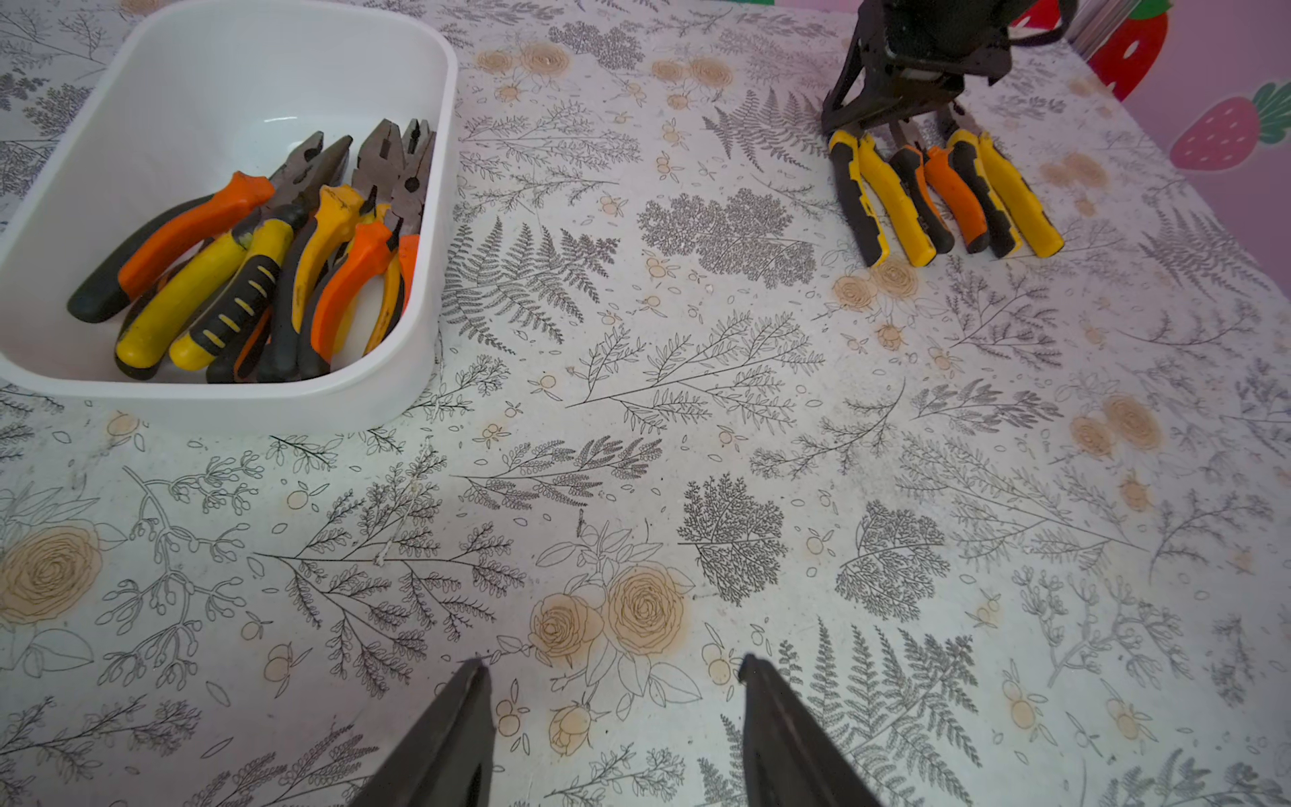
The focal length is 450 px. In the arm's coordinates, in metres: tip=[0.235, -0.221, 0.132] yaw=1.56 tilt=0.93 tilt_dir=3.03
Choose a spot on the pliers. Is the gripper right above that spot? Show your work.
Pliers: pixel (383, 250)
Going straight down, the gripper lands at: (594, 664)
Gap right in the picture ≈ -0.115 m
Gap up in the picture ≈ 0.177 m
Picture right, in the arm's axes = (cos(yaw), sin(yaw)) = (cos(1.56), sin(1.56)) = (0.011, 1.000)
Picture up, in the arm's axes = (-sin(yaw), cos(yaw)) = (-1.000, 0.011)
Move = gap right × picture right + gap up × picture up = -0.115 × (0.011, 1.000) + 0.177 × (-1.000, 0.011) = (-0.178, -0.113) m
Target = tip + move = (0.235, -0.221) + (-0.178, -0.113) = (0.057, -0.334) m
Length of the move = √((-0.178)² + (-0.113)²) = 0.211 m
Lined up (within 0.02 m)? 0.211 ≥ 0.02, so no
